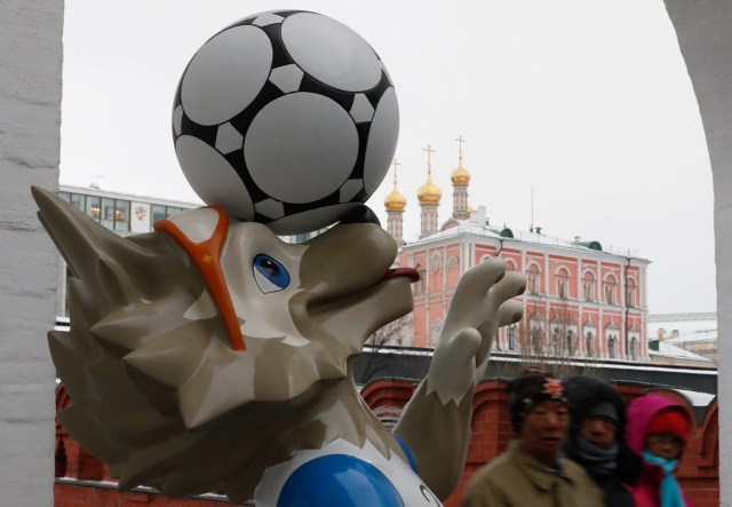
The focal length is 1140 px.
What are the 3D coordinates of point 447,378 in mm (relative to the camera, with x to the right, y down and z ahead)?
(220, 335, 3074)

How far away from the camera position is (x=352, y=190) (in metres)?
2.85

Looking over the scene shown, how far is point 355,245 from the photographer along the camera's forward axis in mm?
2789

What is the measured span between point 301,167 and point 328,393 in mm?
536

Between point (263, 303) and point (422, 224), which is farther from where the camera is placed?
point (422, 224)

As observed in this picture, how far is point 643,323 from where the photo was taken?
59219mm

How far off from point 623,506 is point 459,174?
70165 millimetres

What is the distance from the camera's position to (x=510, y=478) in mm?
2705

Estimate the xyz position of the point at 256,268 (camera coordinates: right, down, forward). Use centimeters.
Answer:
(-25, 3, 266)

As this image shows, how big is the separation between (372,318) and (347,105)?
51 centimetres

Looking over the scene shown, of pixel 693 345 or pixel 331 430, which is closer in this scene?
pixel 331 430

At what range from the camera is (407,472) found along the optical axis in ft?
8.96

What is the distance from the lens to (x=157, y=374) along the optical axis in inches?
95.0

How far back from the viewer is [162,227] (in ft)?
8.57

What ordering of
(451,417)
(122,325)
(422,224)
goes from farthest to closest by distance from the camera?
1. (422,224)
2. (451,417)
3. (122,325)

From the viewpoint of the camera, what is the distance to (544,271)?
56.5m

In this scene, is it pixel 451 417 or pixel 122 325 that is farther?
pixel 451 417

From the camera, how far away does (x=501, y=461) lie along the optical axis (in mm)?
2754

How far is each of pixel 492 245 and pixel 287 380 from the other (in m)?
53.2

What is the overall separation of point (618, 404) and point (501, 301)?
1.41ft

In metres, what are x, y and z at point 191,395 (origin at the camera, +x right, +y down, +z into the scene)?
(-0.37, 0.30, 2.40)

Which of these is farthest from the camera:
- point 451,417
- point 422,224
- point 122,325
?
point 422,224

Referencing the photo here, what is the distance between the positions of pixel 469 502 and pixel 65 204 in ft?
3.81
